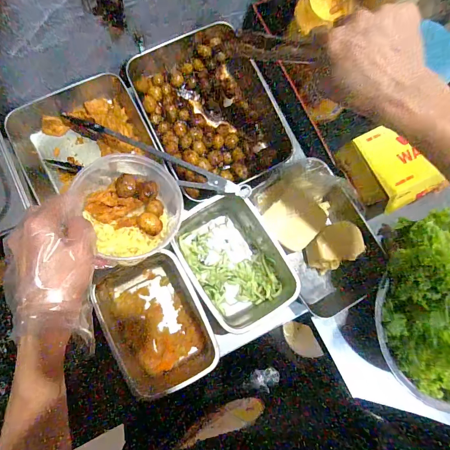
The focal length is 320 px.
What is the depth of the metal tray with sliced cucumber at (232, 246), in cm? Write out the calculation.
Edge pixels: (200, 203), (269, 316)
Physical span ≈ 20.0 cm
Apparent span = √((269 − 200)² + (316 − 203)²) = 132 px
Depth = focal length × physical span / apparent span = 320 × 20.0 / 132 = 48.5 cm
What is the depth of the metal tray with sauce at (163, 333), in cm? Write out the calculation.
Edge pixels: (123, 266), (177, 391)
Physical span ≈ 19.8 cm
Apparent span = √((177 − 123)² + (391 − 266)²) = 136 px
Depth = focal length × physical span / apparent span = 320 × 19.8 / 136 = 46.6 cm
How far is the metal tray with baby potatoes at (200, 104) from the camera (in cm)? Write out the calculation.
Edge pixels: (175, 37), (253, 186)
Physical span ≈ 27.0 cm
Apparent span = √((253 − 175)² + (186 − 37)²) = 168 px
Depth = focal length × physical span / apparent span = 320 × 27.0 / 168 = 51.4 cm
